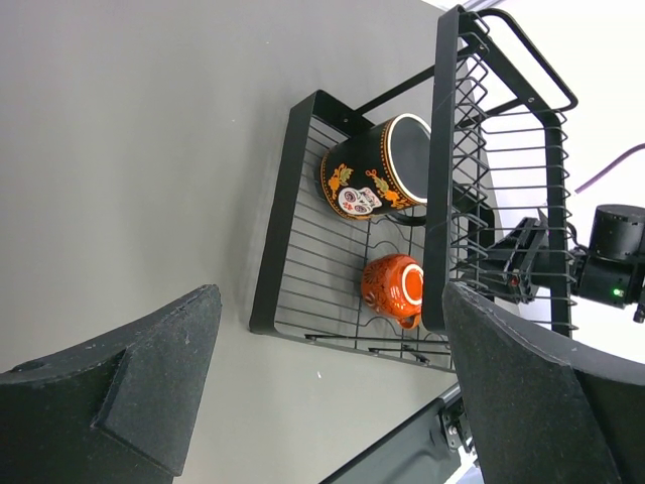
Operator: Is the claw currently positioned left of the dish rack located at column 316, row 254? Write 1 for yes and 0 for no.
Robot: 0
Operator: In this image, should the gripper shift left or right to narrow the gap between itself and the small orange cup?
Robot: right
